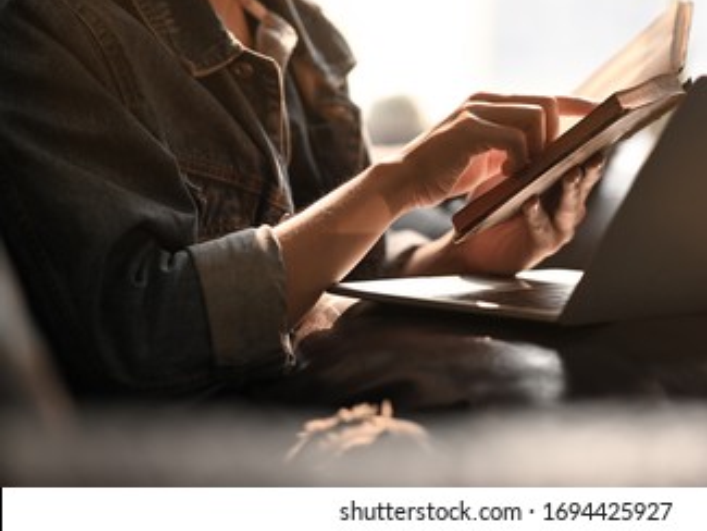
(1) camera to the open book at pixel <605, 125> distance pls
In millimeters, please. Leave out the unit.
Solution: 1342
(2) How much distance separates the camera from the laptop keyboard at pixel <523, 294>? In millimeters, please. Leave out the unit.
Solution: 1472
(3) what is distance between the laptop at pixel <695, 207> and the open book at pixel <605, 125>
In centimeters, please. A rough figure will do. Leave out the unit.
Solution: 10
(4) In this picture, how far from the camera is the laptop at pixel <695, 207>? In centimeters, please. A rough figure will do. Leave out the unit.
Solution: 140
